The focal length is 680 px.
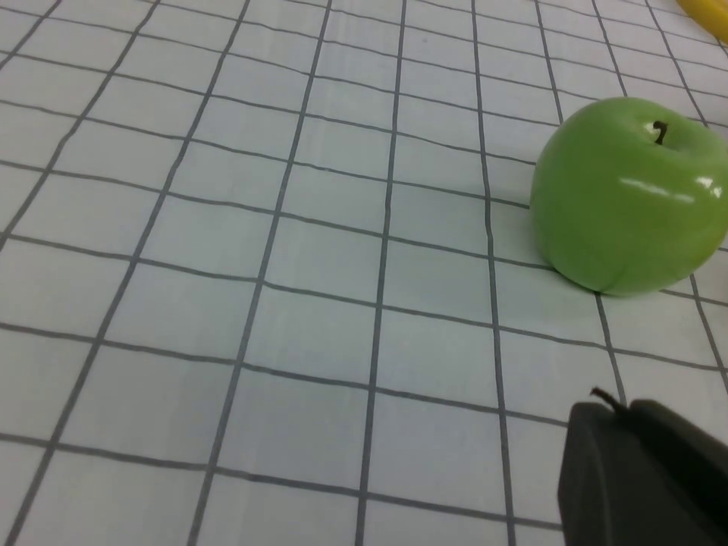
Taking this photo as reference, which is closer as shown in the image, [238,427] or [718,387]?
[238,427]

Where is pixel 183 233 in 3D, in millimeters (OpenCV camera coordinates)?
(-73, -16, 275)

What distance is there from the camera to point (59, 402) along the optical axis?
217 millimetres

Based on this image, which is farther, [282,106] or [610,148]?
[282,106]

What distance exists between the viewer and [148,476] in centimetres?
20.7

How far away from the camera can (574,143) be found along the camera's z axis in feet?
0.890

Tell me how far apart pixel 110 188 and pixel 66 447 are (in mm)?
118

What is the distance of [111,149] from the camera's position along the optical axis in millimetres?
300

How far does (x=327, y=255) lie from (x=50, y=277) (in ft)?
0.347

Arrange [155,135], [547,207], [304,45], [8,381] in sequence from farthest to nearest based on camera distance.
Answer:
[304,45] > [155,135] > [547,207] > [8,381]

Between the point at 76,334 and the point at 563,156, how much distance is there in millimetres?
194

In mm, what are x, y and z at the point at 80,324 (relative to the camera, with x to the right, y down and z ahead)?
(-99, 18, 238)

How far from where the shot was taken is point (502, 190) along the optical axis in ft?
1.112

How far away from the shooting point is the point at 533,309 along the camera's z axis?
11.32 inches

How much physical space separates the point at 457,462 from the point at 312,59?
0.248m

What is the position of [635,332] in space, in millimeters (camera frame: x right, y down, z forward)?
(114, 25, 291)

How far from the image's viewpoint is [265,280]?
268 millimetres

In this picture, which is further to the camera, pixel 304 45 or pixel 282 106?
pixel 304 45

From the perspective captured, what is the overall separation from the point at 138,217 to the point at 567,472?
0.694 ft

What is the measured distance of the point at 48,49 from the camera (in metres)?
0.338

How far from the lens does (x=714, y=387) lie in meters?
0.279

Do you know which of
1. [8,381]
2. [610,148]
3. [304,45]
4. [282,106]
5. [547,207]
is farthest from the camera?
[304,45]

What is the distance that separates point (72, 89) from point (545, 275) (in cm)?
23.5
